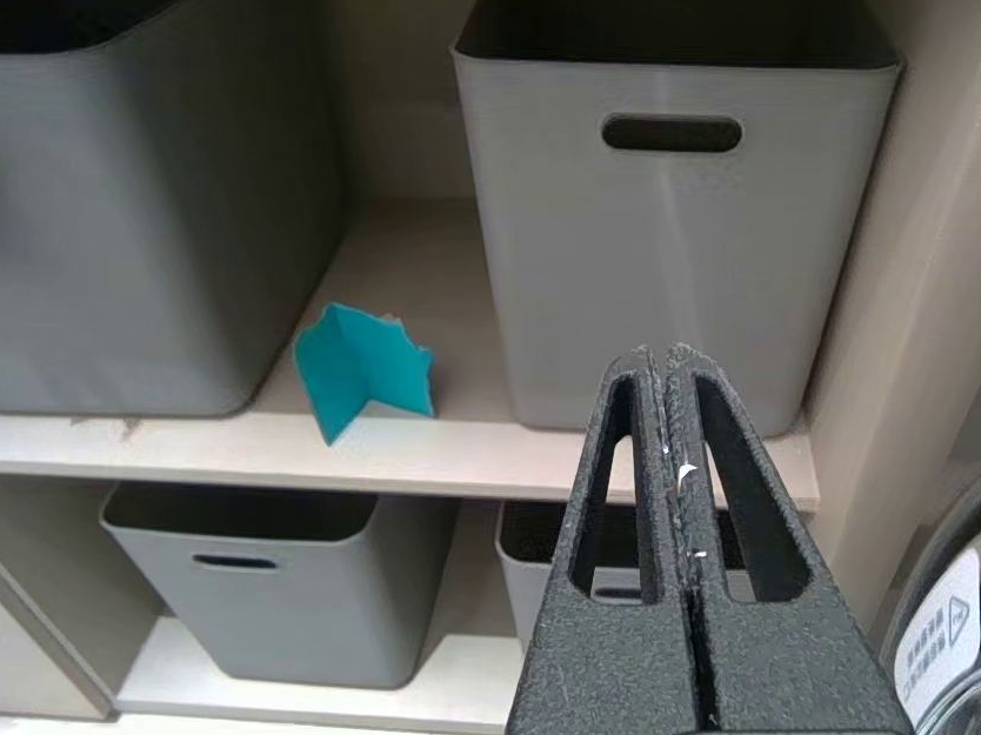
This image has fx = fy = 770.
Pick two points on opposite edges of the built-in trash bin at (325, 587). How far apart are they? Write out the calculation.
Real size ≈ 29.9 cm
Edge pixels: (148, 578), (436, 594)
Size in the image = √((436 − 148)² + (594 − 578)²) = 288 px
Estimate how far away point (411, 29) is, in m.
0.77
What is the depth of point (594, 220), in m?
0.48
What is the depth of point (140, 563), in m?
0.72
